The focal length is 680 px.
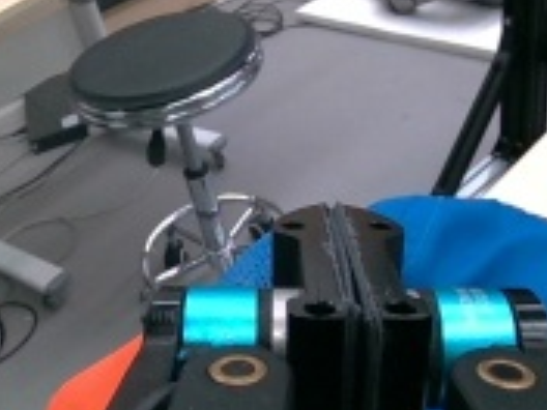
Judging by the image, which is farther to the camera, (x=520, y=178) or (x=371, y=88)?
(x=371, y=88)

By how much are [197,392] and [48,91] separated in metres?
2.379

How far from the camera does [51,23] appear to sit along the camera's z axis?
1.762 metres

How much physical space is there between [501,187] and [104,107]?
62.9 centimetres

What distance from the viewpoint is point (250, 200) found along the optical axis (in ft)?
4.920

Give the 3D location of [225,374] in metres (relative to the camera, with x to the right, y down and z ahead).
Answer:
(-0.005, 0.018, 0.071)

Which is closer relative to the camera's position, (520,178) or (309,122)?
(520,178)

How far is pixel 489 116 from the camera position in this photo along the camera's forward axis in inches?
56.65

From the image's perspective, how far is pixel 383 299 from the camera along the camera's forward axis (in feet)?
0.280

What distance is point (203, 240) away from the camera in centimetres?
143.7

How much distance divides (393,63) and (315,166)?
0.546 metres

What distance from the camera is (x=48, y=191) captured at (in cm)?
187.9

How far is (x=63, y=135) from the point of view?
2074mm

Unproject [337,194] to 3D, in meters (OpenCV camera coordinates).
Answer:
(0.153, -0.025, 1.631)

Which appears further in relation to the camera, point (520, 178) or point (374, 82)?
point (374, 82)

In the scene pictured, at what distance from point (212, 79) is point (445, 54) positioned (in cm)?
125.9

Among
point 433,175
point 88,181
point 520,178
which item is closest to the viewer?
point 520,178

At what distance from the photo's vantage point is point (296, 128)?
6.194 feet

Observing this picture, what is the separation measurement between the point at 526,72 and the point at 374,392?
149.7 cm

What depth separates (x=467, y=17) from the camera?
2160 millimetres

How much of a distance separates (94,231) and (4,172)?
19.72 inches

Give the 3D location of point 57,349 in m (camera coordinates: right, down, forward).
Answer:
(-0.450, 0.302, 1.390)

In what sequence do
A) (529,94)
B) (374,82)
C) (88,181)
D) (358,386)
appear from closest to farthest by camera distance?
(358,386) → (529,94) → (88,181) → (374,82)
